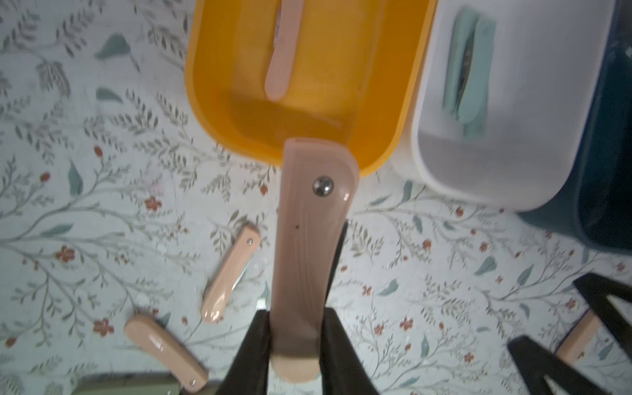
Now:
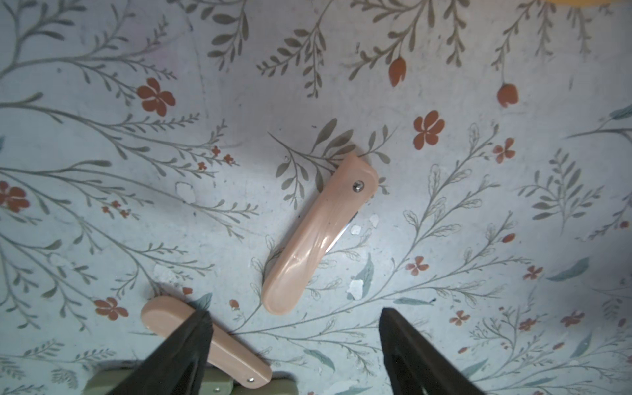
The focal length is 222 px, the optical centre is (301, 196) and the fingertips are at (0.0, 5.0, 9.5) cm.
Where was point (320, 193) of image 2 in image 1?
[233, 246]
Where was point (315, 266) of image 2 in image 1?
[233, 290]
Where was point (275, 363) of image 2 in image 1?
[212, 371]
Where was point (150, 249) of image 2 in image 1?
[137, 282]
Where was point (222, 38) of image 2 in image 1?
[185, 180]
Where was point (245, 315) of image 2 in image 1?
[191, 329]
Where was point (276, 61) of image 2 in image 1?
[209, 188]
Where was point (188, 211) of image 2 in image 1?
[162, 259]
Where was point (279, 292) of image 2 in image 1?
[211, 306]
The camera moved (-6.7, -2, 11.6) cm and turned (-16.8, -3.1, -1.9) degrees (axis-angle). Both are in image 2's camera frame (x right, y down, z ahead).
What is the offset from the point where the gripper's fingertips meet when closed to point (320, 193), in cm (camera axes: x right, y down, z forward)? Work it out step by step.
Same point in image 1: (233, 246)
Lens distortion: small
Without the rotation = (233, 246) rotated by (16.8, 3.1, 1.9) degrees = (247, 178)
Shift in x = 247 - 320 = -73 px
Pixels from centre = 247 - 301 = -54 px
Depth = (focal length * move right - pixels from centre * move ahead) / shift = (222 * (-6.7) - (-54) * 11.6) / (-73) = (-1487.4 - (-626.4)) / (-73) = -861 / (-73) = 11.8 cm
Right of the camera = (x - centre x) * depth / focal length = (320 - 301) * 11.8 / 222 = 1.0 cm
Down from the camera = (y - centre y) * depth / focal length = (193 - 196) * 11.8 / 222 = -0.2 cm
Offset = (right, down, depth) - fingertips = (1.0, -0.2, 11.8) - (0.0, 5.0, 9.5) = (1.0, -5.2, 2.3) cm
If I closed now, would that point be between the fingertips? no
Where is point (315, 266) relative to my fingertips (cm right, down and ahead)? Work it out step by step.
Same point in image 1: (233, 290)
Lens distortion: small
Without the rotation = (233, 290) rotated by (16.8, 3.1, 1.9) degrees = (249, 217)
Shift in x = 249 - 315 = -66 px
Pixels from centre = 249 - 301 = -52 px
Depth = (focal length * move right - pixels from centre * move ahead) / shift = (222 * (-6.7) - (-52) * 11.6) / (-66) = (-1487.4 - (-603.2)) / (-66) = -884.2 / (-66) = 13.4 cm
Right of the camera ~ 0.9 cm
Down from the camera ~ 4.0 cm
Offset = (right, down, depth) - fingertips = (0.9, 4.0, 13.4) - (0.0, 5.0, 9.5) = (0.9, -1.0, 3.9) cm
If I closed now, would that point be between the fingertips? no
